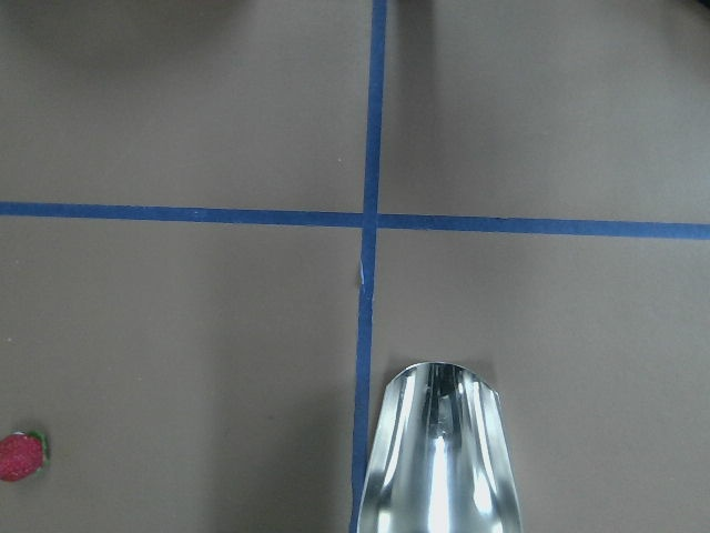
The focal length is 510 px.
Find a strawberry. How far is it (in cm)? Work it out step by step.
Position in the image: (20, 455)
Edge pixels: (24, 431), (24, 478)
Size in pixels = 478 − 431 = 47 px
Actual size ≈ 3.1 cm
Depth = focal length × actual size / size in pixels = 510 × 3.1 / 47 = 33.6 cm
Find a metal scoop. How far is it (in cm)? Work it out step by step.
Position in the image: (444, 455)
Edge pixels: (372, 447), (506, 447)
Size in pixels = 506 − 372 = 134 px
Actual size ≈ 8.5 cm
Depth = focal length × actual size / size in pixels = 510 × 8.5 / 134 = 32.4 cm
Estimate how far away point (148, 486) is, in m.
0.359
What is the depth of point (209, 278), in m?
0.360
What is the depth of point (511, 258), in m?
0.343
